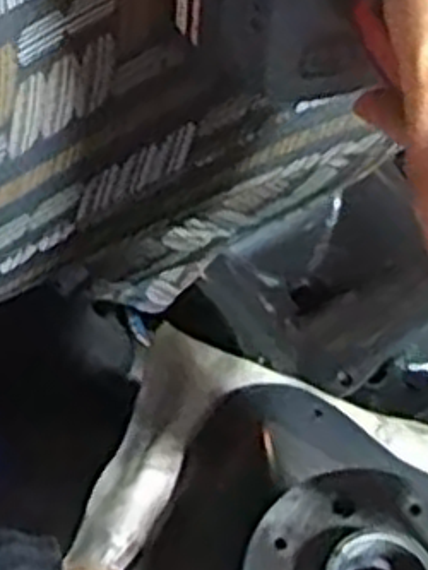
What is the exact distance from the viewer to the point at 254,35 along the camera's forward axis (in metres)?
0.37

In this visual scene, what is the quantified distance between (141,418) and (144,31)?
0.19 metres

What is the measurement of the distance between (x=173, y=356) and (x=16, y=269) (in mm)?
96

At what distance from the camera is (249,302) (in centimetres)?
70.8

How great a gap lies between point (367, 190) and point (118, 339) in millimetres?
211

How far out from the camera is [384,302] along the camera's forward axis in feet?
2.51

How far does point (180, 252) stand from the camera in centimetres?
62.0

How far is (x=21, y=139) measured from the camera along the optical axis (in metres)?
0.47

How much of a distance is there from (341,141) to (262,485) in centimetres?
16.6

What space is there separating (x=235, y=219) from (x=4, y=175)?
163 mm

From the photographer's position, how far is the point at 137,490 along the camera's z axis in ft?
1.64

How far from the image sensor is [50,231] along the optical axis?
498 mm

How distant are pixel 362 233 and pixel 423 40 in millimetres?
480

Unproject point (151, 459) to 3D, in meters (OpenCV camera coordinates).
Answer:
(-0.030, 0.082, 0.508)

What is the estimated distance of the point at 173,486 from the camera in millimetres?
500

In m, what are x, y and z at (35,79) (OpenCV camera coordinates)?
(-0.081, -0.093, 0.464)

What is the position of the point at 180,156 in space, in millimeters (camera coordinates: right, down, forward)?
(-16, -61, 492)

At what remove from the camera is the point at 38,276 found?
20.68 inches
